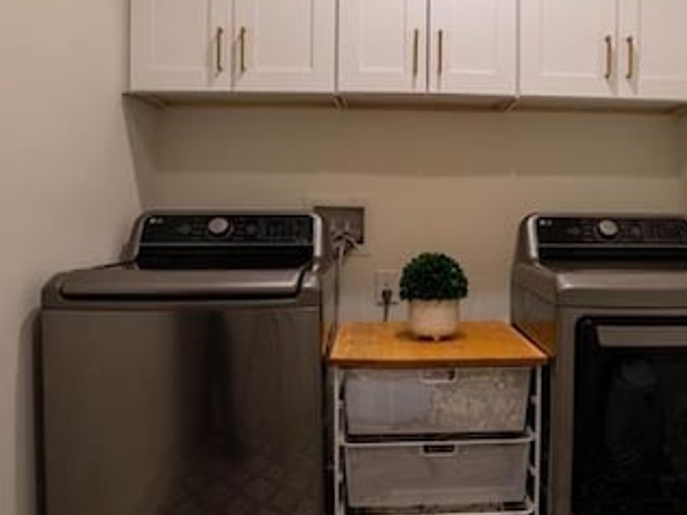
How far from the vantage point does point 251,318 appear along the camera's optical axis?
134 centimetres

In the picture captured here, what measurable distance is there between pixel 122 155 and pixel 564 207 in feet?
4.91

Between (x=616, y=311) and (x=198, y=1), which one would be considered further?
(x=198, y=1)

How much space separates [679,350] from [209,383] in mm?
1126

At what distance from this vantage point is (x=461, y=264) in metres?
1.99

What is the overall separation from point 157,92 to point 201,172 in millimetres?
349

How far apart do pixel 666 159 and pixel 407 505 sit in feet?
4.97

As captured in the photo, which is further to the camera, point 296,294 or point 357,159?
point 357,159

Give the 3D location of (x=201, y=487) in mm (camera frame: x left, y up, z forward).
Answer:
(310, -527, 1391)

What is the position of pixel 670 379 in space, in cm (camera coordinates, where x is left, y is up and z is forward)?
(-82, -30, 128)

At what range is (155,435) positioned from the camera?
4.56ft

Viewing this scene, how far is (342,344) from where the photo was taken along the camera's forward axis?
1569mm

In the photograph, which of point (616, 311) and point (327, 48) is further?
point (327, 48)

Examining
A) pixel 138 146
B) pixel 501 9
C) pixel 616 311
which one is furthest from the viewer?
pixel 138 146

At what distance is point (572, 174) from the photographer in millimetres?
1950

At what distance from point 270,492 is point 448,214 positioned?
1088 millimetres

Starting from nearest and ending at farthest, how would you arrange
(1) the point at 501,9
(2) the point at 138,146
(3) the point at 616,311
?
(3) the point at 616,311
(1) the point at 501,9
(2) the point at 138,146

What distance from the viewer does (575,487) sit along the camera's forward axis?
133 cm

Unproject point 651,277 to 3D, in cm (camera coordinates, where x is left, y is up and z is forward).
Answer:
(-79, -5, 131)

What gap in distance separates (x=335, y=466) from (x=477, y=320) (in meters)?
0.79

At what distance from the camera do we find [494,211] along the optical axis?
6.51 ft

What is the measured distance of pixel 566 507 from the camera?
1344 mm

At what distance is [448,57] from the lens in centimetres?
168
